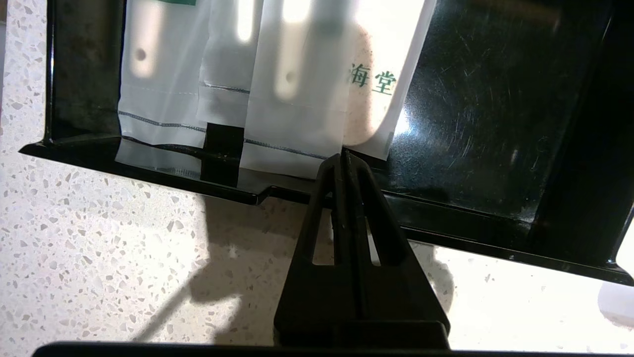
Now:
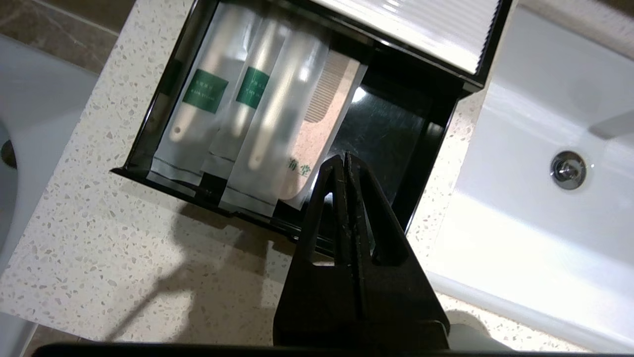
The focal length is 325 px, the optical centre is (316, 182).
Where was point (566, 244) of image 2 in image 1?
out of view
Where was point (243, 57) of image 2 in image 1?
out of view
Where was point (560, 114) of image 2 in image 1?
out of view
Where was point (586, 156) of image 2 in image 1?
out of view
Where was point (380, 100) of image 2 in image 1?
out of view
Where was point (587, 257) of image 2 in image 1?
out of view
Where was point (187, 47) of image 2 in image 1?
out of view
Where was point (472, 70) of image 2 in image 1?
out of view
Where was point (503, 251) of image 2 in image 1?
out of view
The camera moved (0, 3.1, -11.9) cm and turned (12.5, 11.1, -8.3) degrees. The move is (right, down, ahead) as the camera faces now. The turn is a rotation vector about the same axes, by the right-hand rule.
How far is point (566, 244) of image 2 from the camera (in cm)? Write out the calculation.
Same point in image 1: out of view, so can't triangulate
Depth ≈ 47.4 cm
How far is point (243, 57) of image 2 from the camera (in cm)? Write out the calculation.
Same point in image 1: out of view, so can't triangulate
Depth ≈ 25.2 cm
